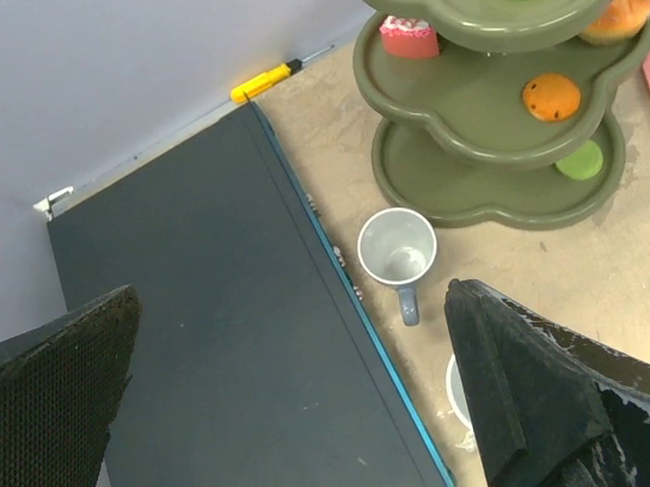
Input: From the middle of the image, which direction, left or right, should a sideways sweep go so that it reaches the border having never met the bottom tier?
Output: left
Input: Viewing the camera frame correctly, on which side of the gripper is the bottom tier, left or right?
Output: right
